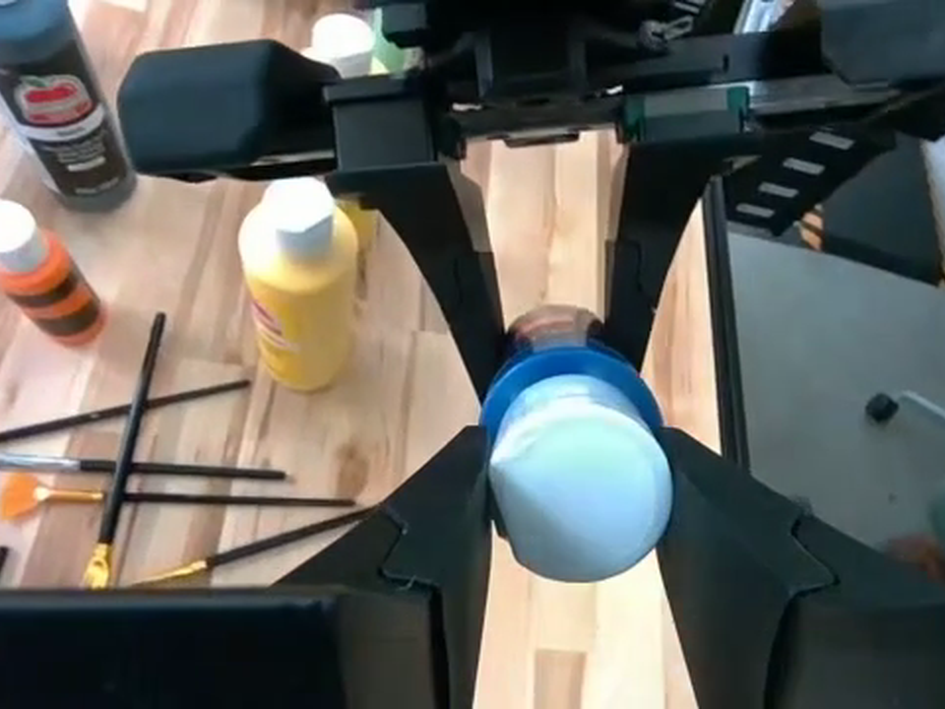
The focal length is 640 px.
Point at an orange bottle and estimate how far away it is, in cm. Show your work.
Pixel: (22, 255)
Edge pixels: (10, 296), (61, 245)
Apparent size = √((61 − 10)² + (296 − 245)²) = 72 px
Physical size ≈ 3.4 cm
Depth = focal length × physical size / apparent size = 640 × 3.4 / 72 = 30.2 cm
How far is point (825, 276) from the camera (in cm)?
171.6
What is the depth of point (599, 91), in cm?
14.8
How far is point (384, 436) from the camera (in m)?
0.394
